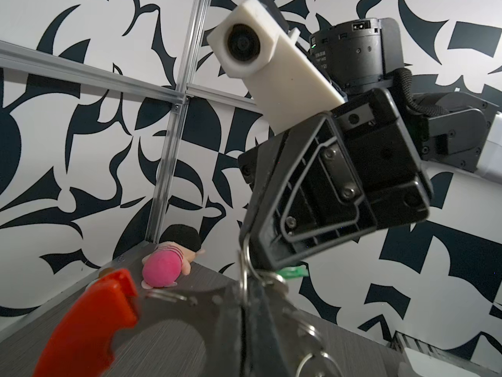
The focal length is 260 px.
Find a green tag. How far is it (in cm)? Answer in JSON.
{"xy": [295, 271], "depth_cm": 11.0}
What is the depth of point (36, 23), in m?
0.375
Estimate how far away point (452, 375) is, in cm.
50.7
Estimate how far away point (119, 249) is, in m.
0.702
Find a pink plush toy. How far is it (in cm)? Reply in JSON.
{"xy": [167, 263], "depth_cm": 60.3}
